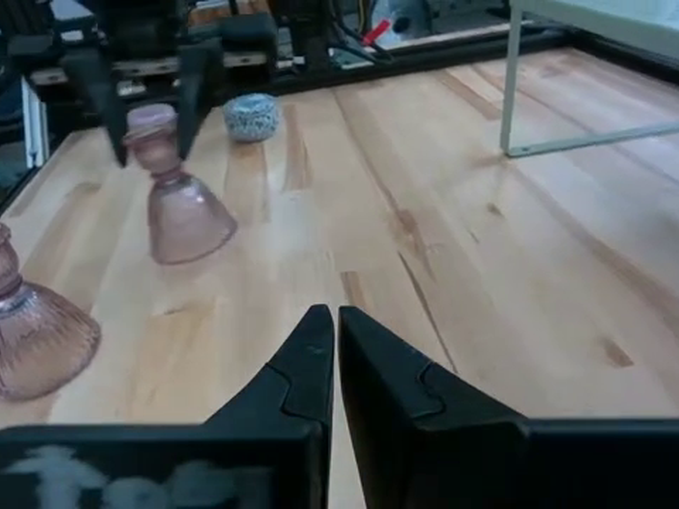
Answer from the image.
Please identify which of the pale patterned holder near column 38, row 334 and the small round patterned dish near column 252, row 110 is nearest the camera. the pale patterned holder
